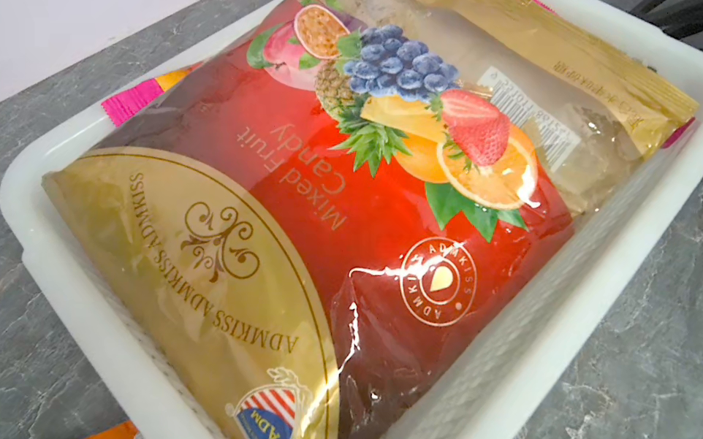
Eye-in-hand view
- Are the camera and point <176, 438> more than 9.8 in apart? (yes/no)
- No
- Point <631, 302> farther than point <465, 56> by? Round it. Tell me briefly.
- Approximately 3 in.
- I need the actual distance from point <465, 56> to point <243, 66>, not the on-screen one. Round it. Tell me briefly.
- Close to 4 in.
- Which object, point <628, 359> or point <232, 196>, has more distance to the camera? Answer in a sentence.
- That's point <628, 359>.
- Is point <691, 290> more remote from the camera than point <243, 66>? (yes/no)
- Yes
